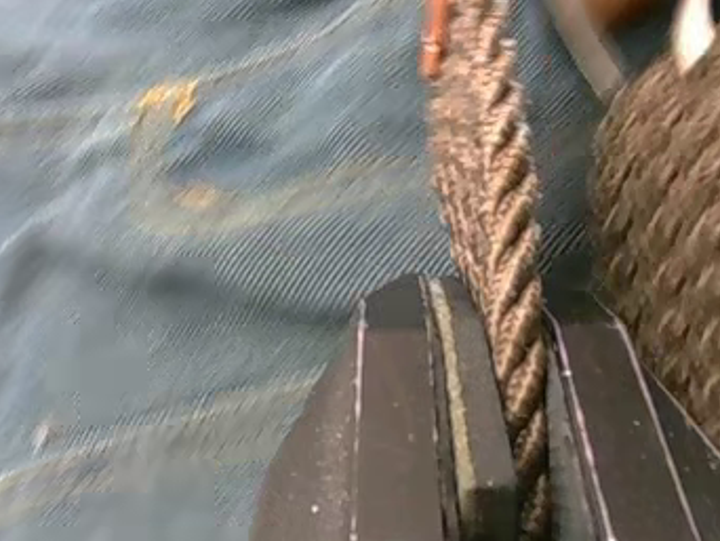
**Question:** i need the depth for pixel (x=457, y=422)
**Answer:** 6.6 centimetres

**Question:** Quick one: depth of pixel (x=78, y=99)?
**Answer:** 22.0 centimetres

**Question:** From the camera, how far is pixel (x=228, y=36)?
**Answer:** 19.5 centimetres

**Question:** Give me the direct distance from pixel (x=78, y=99) to pixel (x=81, y=247).
**Answer:** 4.2 centimetres

